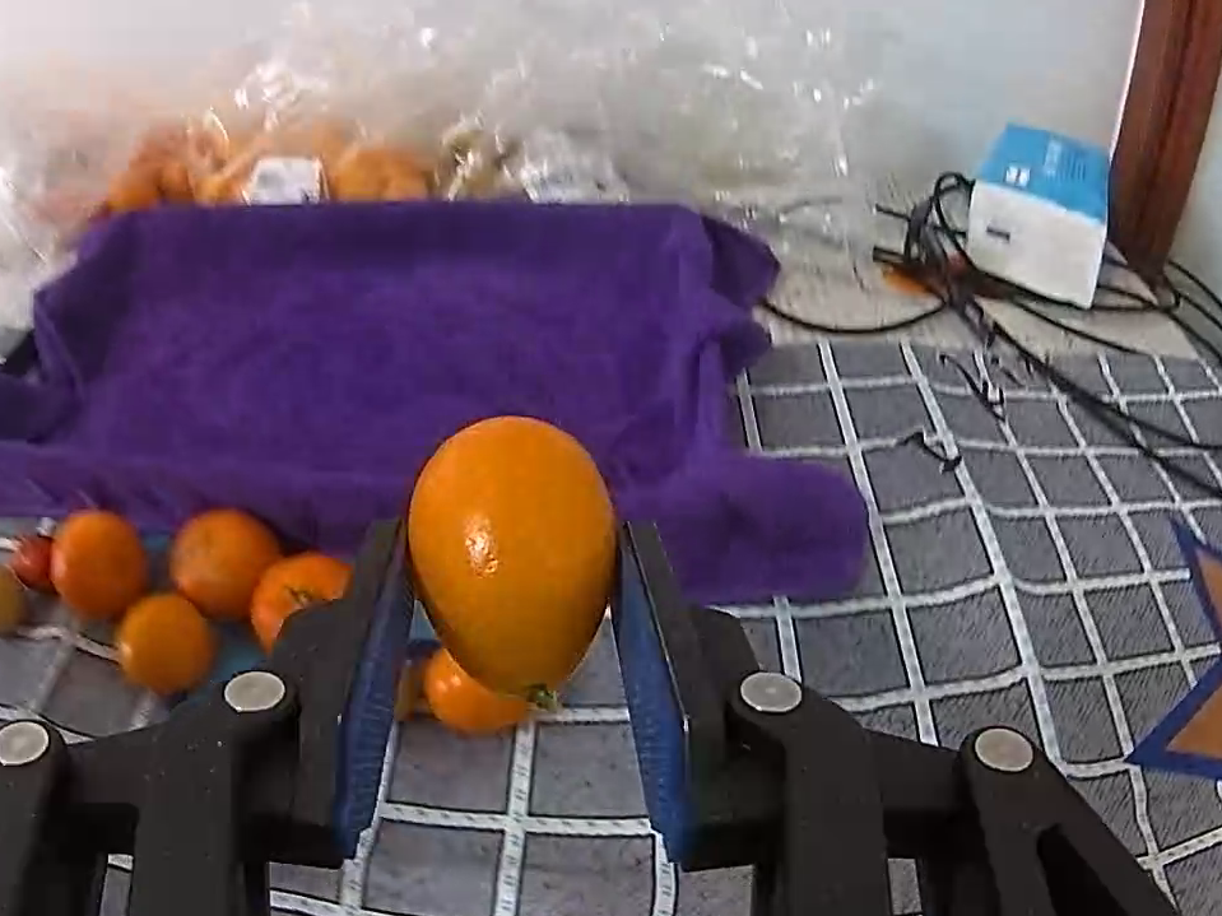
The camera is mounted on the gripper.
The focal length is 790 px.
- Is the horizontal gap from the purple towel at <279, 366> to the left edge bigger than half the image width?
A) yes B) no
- B
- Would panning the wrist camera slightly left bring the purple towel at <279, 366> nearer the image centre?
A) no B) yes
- B
